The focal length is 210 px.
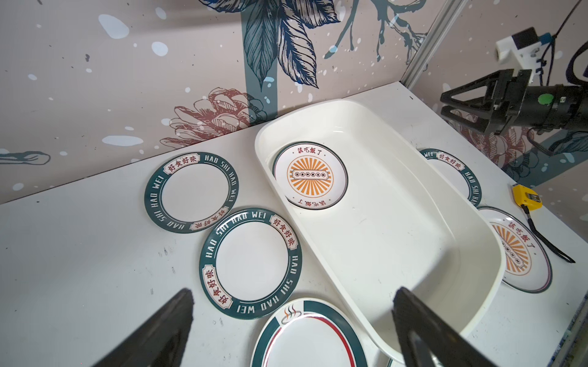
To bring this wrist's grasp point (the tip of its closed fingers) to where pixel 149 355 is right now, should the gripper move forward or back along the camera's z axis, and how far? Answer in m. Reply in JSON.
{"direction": "back", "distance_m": 0.028}

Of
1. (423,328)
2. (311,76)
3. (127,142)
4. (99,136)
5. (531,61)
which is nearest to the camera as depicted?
(423,328)

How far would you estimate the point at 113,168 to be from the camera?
45.8 centimetres

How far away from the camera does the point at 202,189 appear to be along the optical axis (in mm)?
440

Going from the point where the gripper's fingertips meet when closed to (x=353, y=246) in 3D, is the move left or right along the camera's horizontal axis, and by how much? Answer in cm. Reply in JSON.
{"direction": "right", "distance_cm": 12.5}

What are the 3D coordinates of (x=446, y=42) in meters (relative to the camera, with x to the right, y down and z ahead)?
(0.506, -0.421, 0.675)

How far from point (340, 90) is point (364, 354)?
2.105 feet

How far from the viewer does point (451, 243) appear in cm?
44.6

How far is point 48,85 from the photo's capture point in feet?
1.03

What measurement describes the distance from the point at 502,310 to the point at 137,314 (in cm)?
65.5

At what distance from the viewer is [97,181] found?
0.42 meters

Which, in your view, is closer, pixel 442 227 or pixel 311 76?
pixel 442 227

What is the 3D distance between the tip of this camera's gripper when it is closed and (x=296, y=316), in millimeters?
295

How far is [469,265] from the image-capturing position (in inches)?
15.88

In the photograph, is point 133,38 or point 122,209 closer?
point 133,38

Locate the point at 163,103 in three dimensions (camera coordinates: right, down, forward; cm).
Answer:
(-26.4, -14.5, 42.2)

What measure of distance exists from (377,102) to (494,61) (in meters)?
0.32

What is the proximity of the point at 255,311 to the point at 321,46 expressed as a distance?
1.860ft

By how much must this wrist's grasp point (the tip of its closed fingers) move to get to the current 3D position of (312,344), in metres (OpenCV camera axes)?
(0.032, 0.195, 0.231)

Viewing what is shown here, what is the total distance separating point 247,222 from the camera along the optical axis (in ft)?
1.35

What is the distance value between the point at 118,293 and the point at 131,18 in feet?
1.31

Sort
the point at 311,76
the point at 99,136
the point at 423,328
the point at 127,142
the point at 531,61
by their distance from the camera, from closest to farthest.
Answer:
the point at 423,328 < the point at 531,61 < the point at 99,136 < the point at 127,142 < the point at 311,76

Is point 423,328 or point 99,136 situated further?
point 99,136

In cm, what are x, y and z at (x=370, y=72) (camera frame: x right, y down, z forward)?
(26.1, -33.7, 69.5)

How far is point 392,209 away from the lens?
1.576 ft

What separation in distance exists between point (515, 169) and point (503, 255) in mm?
445

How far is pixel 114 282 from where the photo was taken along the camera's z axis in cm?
33.8
